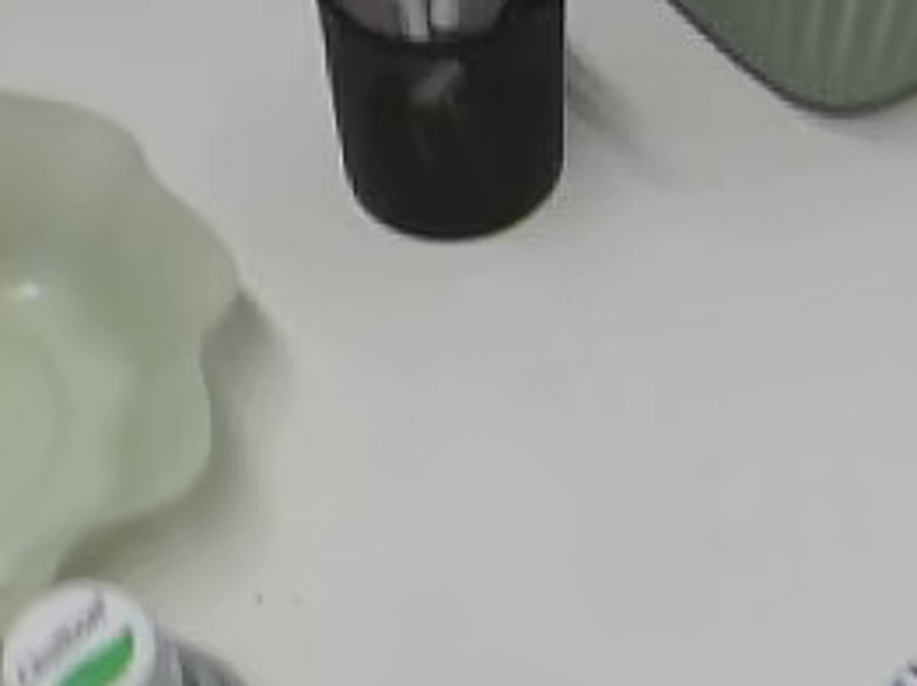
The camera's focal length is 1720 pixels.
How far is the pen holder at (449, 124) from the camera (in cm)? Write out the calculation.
Actual size ≈ 7.2 cm
Edge pixels: (329, 67), (562, 36)
Size in pixels = √((562 − 329)² + (67 − 36)²) = 235 px
Distance from the camera = focal length × actual size ÷ size in pixels = 1720 × 7.2 ÷ 235 = 52.7 cm
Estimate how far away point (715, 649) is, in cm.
51.5
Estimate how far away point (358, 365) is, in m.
0.567
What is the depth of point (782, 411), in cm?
55.0
